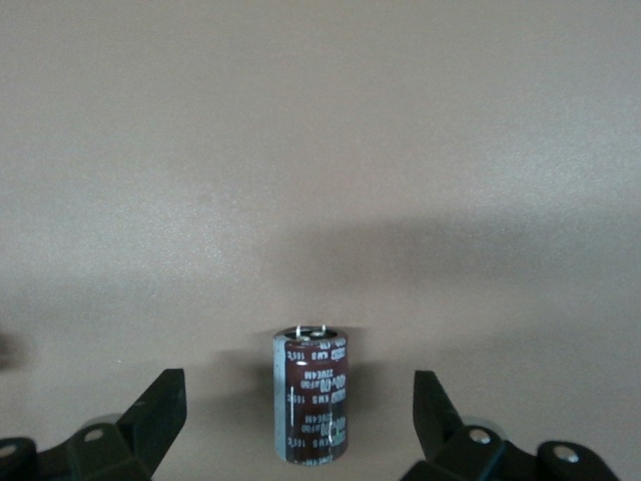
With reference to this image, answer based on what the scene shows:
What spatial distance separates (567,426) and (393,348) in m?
0.09

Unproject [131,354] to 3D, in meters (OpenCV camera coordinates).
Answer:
(-0.087, 0.049, 0.174)

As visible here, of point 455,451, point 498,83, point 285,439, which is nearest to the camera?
point 455,451

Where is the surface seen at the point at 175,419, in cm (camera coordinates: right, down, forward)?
(-5.5, 6.5, 14.3)

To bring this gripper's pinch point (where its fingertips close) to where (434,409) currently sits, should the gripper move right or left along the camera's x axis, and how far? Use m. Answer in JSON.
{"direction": "right", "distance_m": 0.045}

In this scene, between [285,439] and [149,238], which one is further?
[149,238]

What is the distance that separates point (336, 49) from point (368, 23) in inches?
0.72

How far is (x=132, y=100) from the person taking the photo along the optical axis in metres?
0.17

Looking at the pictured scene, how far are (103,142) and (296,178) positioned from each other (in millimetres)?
89

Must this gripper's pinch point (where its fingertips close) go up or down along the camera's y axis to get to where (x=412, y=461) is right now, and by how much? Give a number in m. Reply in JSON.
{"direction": "down", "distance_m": 0.035}

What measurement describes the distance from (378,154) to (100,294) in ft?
0.46

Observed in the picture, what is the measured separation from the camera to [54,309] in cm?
17.5

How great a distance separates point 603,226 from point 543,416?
0.288 ft

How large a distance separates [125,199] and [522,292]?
0.18 meters

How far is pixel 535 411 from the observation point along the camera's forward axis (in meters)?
0.17

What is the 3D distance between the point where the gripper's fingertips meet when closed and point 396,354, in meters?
0.04

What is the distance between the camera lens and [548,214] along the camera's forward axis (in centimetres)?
17.0

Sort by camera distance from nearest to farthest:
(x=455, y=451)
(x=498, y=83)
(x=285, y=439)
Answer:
(x=455, y=451), (x=285, y=439), (x=498, y=83)

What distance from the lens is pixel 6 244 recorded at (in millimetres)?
175

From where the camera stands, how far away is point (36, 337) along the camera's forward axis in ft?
0.57

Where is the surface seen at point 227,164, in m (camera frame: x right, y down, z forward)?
(-0.043, -0.036, 0.172)

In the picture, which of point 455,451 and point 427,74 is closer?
point 455,451

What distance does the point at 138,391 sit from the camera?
174 millimetres

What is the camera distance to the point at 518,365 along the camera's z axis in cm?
17.1

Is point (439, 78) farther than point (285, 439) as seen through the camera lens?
Yes

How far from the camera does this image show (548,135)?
0.17m

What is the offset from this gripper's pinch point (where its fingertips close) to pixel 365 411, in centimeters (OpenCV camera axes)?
(2.9, 1.2, 0.8)
